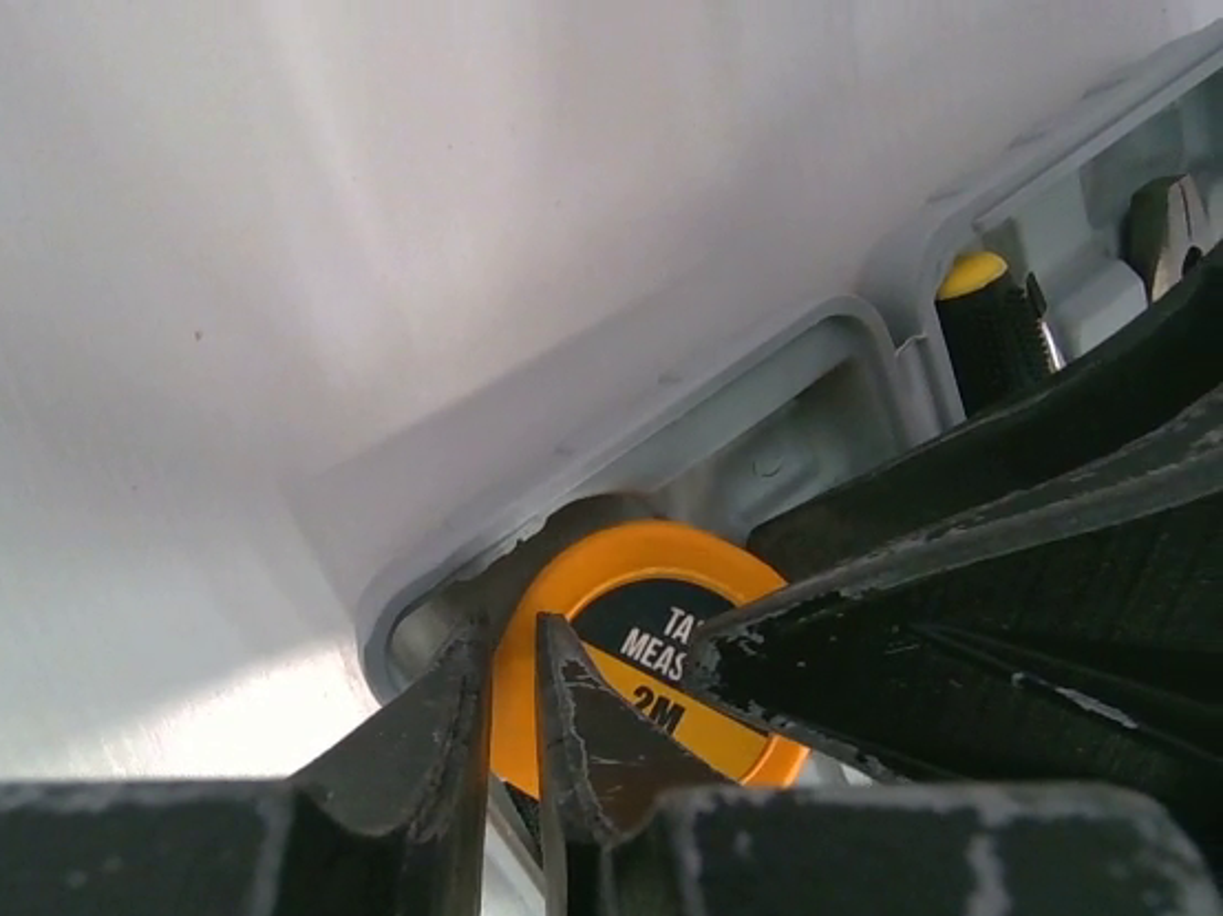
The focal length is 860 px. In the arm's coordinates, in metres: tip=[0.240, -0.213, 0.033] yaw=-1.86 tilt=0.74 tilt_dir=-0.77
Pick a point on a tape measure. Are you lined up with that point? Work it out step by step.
Tape measure: at (641, 583)
Where the gripper would land if lowered vertically: (505, 634)
Gap right in the image ~ 0.025 m
Gap up in the image ~ 0.007 m
Image right, in the arm's axes = (cos(yaw), sin(yaw)) = (cos(-1.86), sin(-1.86)) = (-0.285, -0.958)
Image up, in the arm's axes = (-sin(yaw), cos(yaw)) = (0.958, -0.285)
Move = gap right * image right + gap up * image up = 0.025 * (-0.285, -0.958) + 0.007 * (0.958, -0.285) = (0.000, -0.026) m
Target = tip + move = (0.240, -0.213) + (0.000, -0.026) = (0.240, -0.239) m
Distance to move = sqrt(0.000**2 + (-0.026)**2) = 0.026 m
Lined up (within 0.02 m)? 0.026 >= 0.02, so no
